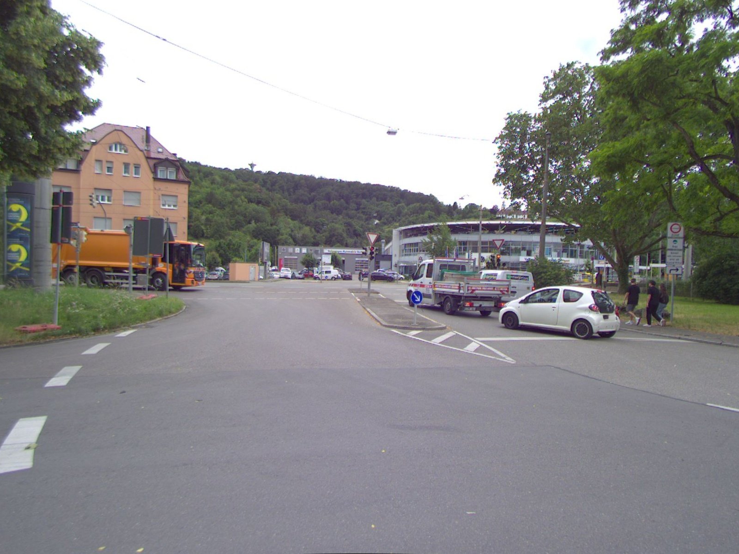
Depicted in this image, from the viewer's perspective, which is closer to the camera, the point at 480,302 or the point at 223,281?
the point at 480,302

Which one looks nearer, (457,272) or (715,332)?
(715,332)

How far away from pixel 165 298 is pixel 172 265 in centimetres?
964

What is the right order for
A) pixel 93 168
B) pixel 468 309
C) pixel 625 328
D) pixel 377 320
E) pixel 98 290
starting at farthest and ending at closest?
pixel 93 168 → pixel 468 309 → pixel 98 290 → pixel 625 328 → pixel 377 320

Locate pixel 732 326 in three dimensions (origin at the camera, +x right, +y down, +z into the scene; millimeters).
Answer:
(12983, 1703, 16450)

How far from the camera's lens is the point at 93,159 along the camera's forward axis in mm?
51553

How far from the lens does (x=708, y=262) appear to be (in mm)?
34820

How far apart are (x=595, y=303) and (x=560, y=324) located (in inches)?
44.3

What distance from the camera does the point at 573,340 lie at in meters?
11.5

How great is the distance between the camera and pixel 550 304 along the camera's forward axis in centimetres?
1366

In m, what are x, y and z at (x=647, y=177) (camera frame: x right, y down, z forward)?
(12.60, -4.35, 20.83)

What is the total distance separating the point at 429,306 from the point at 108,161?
47.9m

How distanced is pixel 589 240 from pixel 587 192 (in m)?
6.24

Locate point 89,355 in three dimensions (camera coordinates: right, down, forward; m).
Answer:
(-4.91, 1.33, 7.90)

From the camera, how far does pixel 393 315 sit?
50.0ft

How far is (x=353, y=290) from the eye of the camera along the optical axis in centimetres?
2852

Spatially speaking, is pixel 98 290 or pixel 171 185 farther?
pixel 171 185

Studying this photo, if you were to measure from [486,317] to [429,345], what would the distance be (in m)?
7.99

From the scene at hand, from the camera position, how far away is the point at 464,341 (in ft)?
33.8

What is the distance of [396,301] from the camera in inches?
863

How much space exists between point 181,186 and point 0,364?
52.7 m

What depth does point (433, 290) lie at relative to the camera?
67.2 feet

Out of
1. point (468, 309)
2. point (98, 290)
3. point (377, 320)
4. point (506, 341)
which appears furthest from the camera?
point (468, 309)
